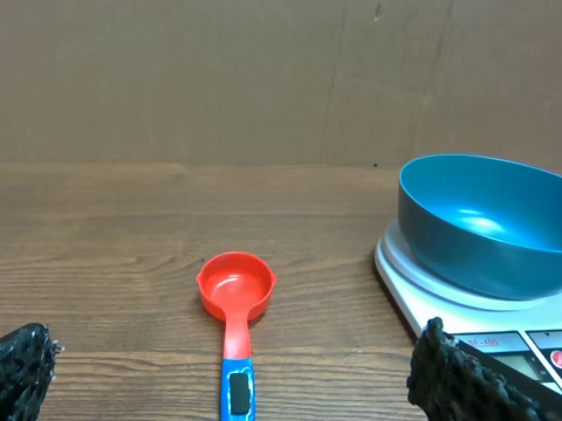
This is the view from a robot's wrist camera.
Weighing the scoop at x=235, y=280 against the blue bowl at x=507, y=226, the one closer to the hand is the scoop.
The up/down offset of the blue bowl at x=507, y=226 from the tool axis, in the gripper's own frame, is 10.9cm down.
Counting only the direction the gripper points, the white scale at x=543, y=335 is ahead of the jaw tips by 15.0cm.
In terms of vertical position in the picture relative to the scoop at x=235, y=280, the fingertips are further down.
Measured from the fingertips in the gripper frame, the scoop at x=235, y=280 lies 0.3cm left, 14.0cm down and 21.8cm forward.
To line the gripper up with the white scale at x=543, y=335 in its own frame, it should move 23.8cm right and 14.3cm down.
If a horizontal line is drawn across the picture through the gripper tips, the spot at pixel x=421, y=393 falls below it.
